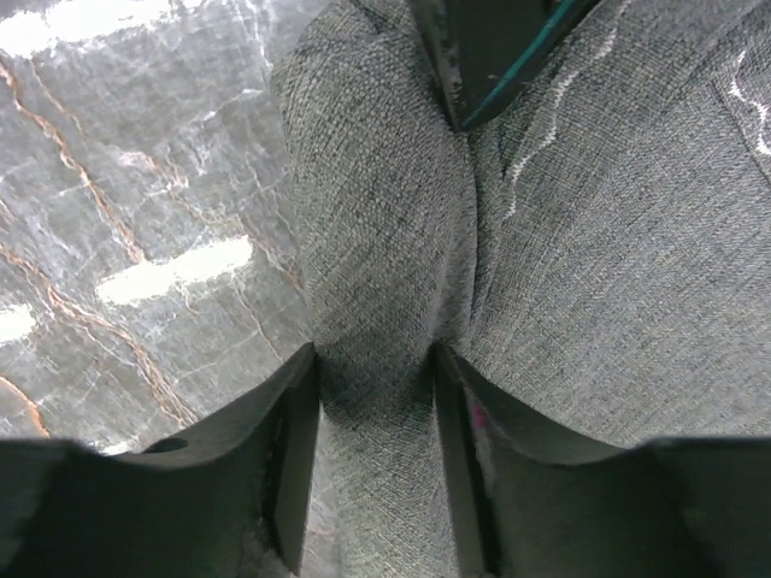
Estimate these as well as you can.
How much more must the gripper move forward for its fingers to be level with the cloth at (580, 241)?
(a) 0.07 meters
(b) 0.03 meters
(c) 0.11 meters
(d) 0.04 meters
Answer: b
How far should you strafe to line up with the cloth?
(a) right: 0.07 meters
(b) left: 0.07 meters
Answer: a
